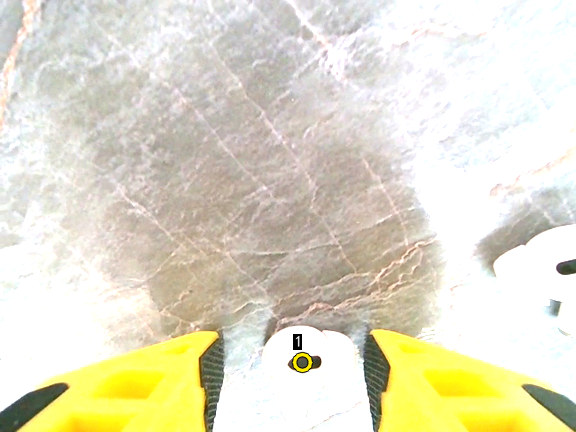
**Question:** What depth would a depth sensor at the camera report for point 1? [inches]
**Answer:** Approximately 3 inches.

